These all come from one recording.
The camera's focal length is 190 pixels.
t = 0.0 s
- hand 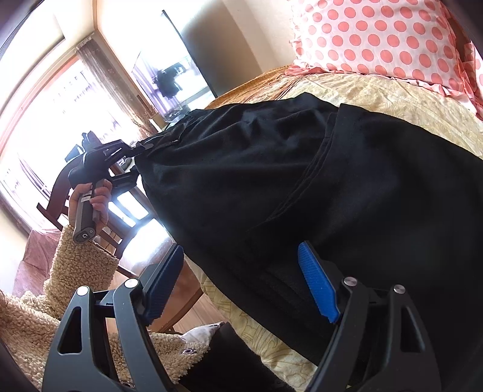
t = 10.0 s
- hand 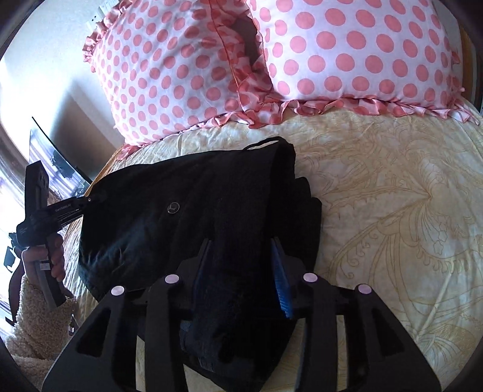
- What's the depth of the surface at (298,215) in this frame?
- 5.5 inches
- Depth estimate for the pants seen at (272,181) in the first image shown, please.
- 6.3 inches
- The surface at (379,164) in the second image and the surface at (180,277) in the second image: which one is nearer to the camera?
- the surface at (180,277) in the second image
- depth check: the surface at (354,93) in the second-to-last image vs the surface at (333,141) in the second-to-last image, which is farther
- the surface at (354,93) in the second-to-last image
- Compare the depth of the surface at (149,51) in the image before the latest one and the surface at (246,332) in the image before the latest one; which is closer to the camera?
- the surface at (246,332) in the image before the latest one
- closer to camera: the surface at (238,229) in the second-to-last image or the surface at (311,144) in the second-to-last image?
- the surface at (238,229) in the second-to-last image
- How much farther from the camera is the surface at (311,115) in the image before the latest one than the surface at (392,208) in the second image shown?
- 2.5 inches
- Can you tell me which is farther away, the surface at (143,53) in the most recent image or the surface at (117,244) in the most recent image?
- the surface at (143,53) in the most recent image
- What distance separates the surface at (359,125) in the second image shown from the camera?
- 7.7 inches
